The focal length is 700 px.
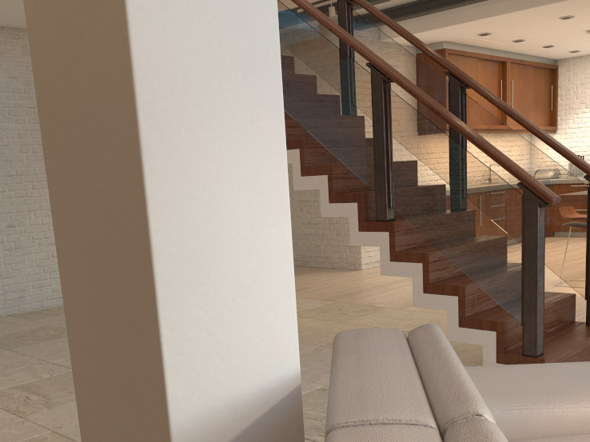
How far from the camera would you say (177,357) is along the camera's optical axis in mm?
1599

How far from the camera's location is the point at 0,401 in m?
4.17

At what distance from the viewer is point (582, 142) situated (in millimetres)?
11507

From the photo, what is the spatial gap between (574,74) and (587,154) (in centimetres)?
128

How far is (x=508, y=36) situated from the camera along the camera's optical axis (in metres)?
9.30

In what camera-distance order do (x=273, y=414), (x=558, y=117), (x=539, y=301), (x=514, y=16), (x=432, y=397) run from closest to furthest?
(x=432, y=397)
(x=273, y=414)
(x=539, y=301)
(x=514, y=16)
(x=558, y=117)

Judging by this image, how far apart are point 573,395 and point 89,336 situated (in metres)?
1.52

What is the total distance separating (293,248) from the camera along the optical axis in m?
9.71

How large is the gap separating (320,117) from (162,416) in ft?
11.5

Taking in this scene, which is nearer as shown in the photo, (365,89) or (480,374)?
(480,374)

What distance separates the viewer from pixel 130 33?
1529 millimetres

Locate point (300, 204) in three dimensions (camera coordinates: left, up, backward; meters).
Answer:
(-0.07, 0.21, -9.55)

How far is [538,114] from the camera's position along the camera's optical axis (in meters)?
11.4

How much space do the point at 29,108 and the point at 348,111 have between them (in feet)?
13.6

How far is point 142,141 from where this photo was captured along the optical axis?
154 centimetres

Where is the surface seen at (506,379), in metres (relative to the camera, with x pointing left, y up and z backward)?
(-0.74, -0.55, -2.37)

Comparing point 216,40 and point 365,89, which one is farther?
point 365,89

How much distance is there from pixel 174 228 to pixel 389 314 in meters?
4.66

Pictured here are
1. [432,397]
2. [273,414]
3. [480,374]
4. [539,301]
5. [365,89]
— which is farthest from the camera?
[365,89]

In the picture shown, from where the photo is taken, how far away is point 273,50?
182 centimetres

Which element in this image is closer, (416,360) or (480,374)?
(416,360)

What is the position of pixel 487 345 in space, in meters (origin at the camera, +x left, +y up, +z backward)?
(-1.14, -0.73, -4.05)

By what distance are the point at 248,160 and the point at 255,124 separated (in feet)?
0.30
